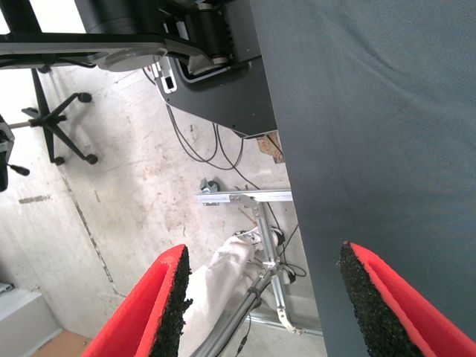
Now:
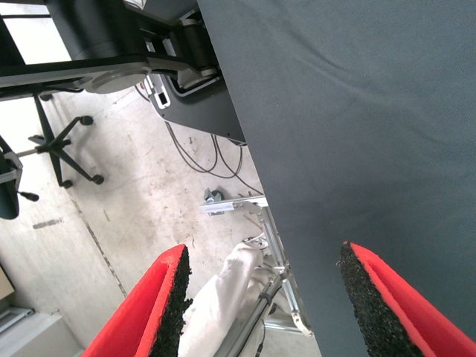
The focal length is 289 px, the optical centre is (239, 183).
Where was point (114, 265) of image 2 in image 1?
[101, 246]
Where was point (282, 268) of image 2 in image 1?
[273, 264]
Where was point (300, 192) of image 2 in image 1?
[332, 194]
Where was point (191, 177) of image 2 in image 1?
[188, 165]
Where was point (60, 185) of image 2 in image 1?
[51, 161]
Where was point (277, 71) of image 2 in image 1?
[326, 66]
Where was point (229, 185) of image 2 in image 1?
[226, 177]
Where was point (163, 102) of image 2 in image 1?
[170, 86]
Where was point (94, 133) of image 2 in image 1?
[91, 111]
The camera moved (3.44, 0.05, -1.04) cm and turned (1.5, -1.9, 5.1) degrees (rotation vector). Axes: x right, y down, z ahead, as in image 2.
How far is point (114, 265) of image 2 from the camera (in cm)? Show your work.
Same point in image 1: (101, 246)
Lens distortion: small
Corrected for the turn = (101, 246) rotated by (-1.5, 1.9, -5.1) degrees = (118, 265)
Shift in x = 118 - 114 = 4 px, too small to triangulate
Estimated depth ~ 231.8 cm
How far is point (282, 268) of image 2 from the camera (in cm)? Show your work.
Same point in image 1: (273, 264)
Lens distortion: small
Corrected for the turn = (273, 264) rotated by (-1.5, 1.9, -5.1) degrees = (291, 269)
Shift in x = 291 - 282 = 9 px, too small to triangulate
Estimated depth ~ 133.3 cm
